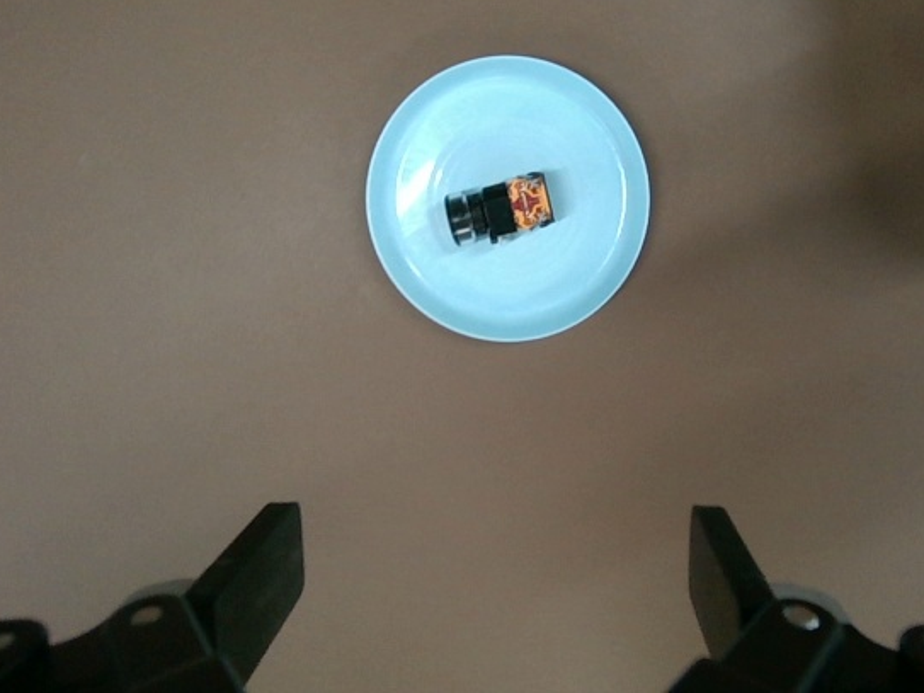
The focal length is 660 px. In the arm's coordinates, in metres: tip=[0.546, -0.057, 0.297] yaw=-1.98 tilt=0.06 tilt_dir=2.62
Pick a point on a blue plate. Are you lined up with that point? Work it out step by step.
Blue plate: pixel (489, 121)
Where the gripper would land: (525, 320)
Gap right in the picture: about -0.021 m
Gap up in the picture: about 0.135 m
Picture right, in the arm's axes = (cos(yaw), sin(yaw)) = (cos(-1.98), sin(-1.98)) = (-0.398, -0.917)
Picture up, in the arm's axes = (-sin(yaw), cos(yaw)) = (0.917, -0.398)
Move = gap right * picture right + gap up * picture up = -0.021 * (-0.398, -0.917) + 0.135 * (0.917, -0.398) = (0.132, -0.034) m
Target = tip + move = (0.546, -0.057) + (0.132, -0.034) = (0.678, -0.091) m
Length of the move = sqrt(0.132^2 + (-0.034)^2) = 0.136 m
Lined up (within 0.02 m)? 0.136 >= 0.02, so no
